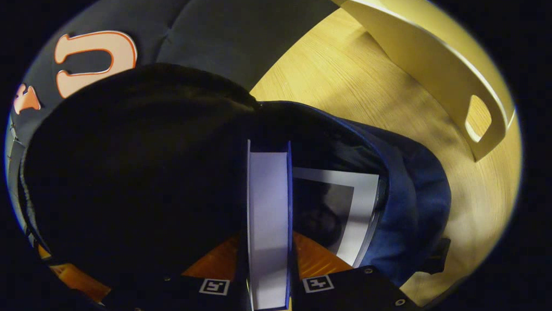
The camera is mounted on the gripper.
what is distance of the book at (268, 221) to the camera
Measure in centimeters.

Maybe 11.9 cm.

Depth of the spot at pixel (212, 274) from the viewer (centimeters)?

6.8 cm, roughly.

Would the spot at pixel (393, 94) be farther from the viewpoint than the spot at pixel (303, 74)?

No.

Guess how far the spot at pixel (277, 169) is from the lens. Measure in centimeters.

13.3 cm.

Depth comparison between the spot at pixel (317, 74) and the spot at pixel (294, 60): which is farther?

The spot at pixel (294, 60) is further.

